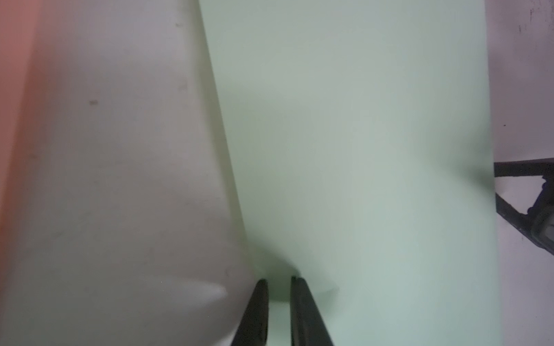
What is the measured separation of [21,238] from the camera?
0.210 feet

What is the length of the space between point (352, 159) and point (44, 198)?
0.11 m

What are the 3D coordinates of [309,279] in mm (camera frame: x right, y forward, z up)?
(15, 108, -45)

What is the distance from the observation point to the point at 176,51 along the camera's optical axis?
74mm

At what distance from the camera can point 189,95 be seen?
0.08 metres

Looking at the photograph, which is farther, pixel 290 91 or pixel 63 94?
pixel 290 91

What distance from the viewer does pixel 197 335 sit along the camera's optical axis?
89 millimetres

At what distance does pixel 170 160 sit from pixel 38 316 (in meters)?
0.05

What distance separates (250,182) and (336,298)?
0.07 m

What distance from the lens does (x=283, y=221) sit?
0.326 feet

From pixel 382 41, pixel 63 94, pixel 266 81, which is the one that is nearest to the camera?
pixel 63 94

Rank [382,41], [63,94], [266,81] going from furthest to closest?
[382,41], [266,81], [63,94]

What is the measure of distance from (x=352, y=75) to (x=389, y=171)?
1.92 inches

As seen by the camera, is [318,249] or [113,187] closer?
[113,187]

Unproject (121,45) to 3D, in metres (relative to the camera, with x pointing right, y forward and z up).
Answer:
(-0.046, 0.068, 0.036)

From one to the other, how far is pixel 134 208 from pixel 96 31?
5.0cm

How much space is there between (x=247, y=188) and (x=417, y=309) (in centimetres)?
12.2

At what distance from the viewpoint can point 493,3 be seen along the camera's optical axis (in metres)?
0.18

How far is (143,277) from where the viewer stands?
3.12 inches

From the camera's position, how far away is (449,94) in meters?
0.14

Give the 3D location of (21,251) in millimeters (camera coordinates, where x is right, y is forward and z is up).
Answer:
(-68, 64, -19)

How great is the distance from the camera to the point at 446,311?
0.490 ft

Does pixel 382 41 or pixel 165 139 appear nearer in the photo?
pixel 165 139
